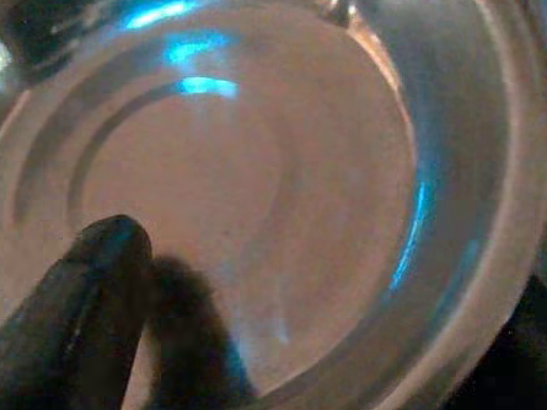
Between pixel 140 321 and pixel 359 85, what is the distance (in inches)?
2.85

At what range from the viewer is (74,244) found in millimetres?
85

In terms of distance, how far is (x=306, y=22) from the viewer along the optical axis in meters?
0.131

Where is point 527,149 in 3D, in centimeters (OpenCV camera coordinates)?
(3.7, -0.8, 7.5)

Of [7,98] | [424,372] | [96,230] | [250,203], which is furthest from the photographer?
[7,98]

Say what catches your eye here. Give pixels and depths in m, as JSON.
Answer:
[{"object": "plate", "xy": [240, 158], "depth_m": 0.122}]

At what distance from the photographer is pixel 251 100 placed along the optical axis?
0.131 m

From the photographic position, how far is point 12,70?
14.4 cm

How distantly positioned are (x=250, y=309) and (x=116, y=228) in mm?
31

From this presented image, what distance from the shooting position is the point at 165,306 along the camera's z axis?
106 millimetres

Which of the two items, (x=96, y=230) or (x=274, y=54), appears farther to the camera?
(x=274, y=54)

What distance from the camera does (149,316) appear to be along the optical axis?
106 mm

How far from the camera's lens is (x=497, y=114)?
0.082m

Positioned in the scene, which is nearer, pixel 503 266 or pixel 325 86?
pixel 503 266

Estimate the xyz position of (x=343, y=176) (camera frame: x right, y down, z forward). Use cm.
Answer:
(1.5, -0.6, 11.1)

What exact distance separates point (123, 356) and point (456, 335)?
2.01 inches

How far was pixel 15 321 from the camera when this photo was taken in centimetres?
6.2

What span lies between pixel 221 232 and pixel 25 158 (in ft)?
0.226
